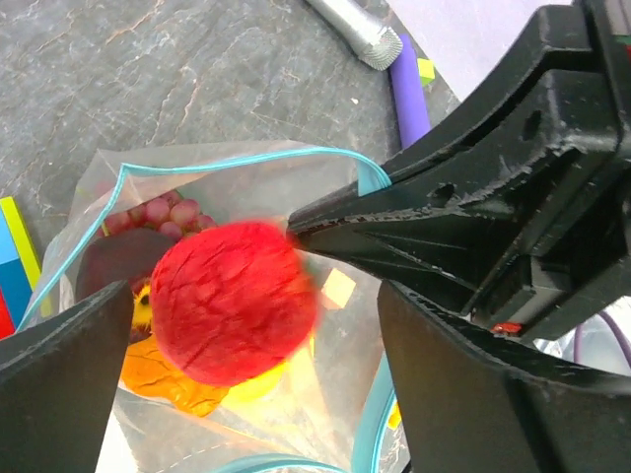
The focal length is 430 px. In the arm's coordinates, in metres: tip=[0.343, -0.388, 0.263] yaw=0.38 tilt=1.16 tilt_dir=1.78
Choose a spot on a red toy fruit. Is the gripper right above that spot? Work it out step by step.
Red toy fruit: at (232, 290)
Spot straight below the gripper: (249, 292)
Offset right in the image ≈ -0.006 m
Offset up in the image ≈ 0.001 m
Image right, in the arm's axes = (cos(yaw), sin(yaw)) = (cos(0.38), sin(0.38)) = (0.929, 0.371)
Image up, in the arm's axes = (-sin(yaw), cos(yaw)) = (-0.371, 0.929)
Move = offset right * image right + offset up * image up = -0.006 * (0.929, 0.371) + 0.001 * (-0.371, 0.929) = (-0.006, -0.001) m
Goal = tip + move = (0.343, -0.388) + (-0.006, -0.001) = (0.337, -0.389) m
Distance to move = sqrt((-0.006)^2 + (-0.001)^2) = 0.006 m
Lined up (within 0.02 m)? 0.006 < 0.02, so yes
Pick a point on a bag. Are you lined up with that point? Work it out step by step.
Bag: at (290, 419)
Spot straight below the gripper: (249, 292)
Offset right in the image ≈ 0.126 m
Offset up in the image ≈ -0.088 m
Image right, in the arm's axes = (cos(yaw), sin(yaw)) = (cos(0.38), sin(0.38)) = (0.929, 0.371)
Image up, in the arm's axes = (-sin(yaw), cos(yaw)) = (-0.371, 0.929)
Move = offset right * image right + offset up * image up = 0.126 * (0.929, 0.371) + (-0.088) * (-0.371, 0.929) = (0.150, -0.035) m
Goal = tip + move = (0.343, -0.388) + (0.150, -0.035) = (0.493, -0.423) m
Distance to move = sqrt(0.150^2 + (-0.035)^2) = 0.154 m
Lined up (within 0.02 m)? 0.154 >= 0.02, so no
